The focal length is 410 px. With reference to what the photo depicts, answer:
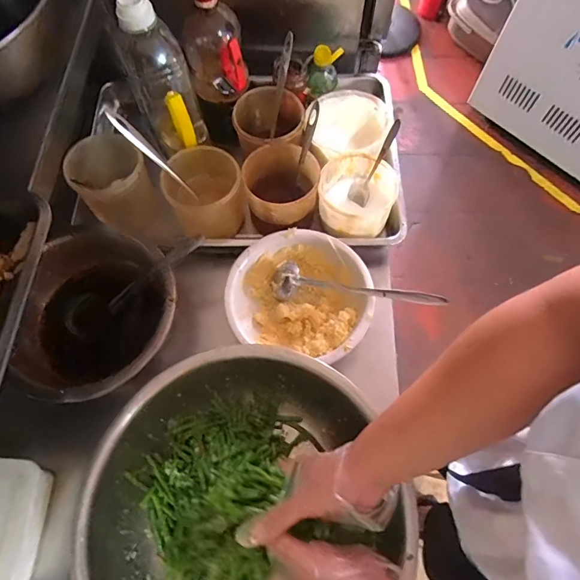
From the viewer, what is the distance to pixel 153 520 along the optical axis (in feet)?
1.89

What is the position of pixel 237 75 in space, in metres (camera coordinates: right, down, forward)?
(-0.092, -0.374, 0.716)

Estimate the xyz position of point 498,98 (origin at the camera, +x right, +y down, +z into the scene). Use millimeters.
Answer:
(936, -860, 1841)

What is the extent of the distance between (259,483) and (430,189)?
161.3 centimetres

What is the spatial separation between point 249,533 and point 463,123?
217.9cm

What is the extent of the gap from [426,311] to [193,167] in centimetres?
120.8

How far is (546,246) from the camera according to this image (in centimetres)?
171.9

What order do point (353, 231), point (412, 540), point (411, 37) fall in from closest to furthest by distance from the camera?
1. point (412, 540)
2. point (353, 231)
3. point (411, 37)

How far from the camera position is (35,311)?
632 mm

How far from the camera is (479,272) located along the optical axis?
1714 millimetres

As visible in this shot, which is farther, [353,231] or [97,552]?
[353,231]

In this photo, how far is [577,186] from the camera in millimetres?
1810

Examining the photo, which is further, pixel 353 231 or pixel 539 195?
pixel 539 195

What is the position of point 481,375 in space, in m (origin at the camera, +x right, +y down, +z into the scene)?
(0.167, 0.074, 0.357)

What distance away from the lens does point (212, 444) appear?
0.56 meters

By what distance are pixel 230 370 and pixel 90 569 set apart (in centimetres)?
28.1

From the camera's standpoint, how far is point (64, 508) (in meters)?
0.65

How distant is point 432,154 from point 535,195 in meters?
0.49

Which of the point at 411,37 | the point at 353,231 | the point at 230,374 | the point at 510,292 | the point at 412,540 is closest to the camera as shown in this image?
the point at 412,540

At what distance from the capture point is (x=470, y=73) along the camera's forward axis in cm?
229.8

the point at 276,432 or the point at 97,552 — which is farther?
the point at 276,432

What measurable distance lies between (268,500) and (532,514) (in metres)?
0.27

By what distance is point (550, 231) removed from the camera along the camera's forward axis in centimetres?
174.9
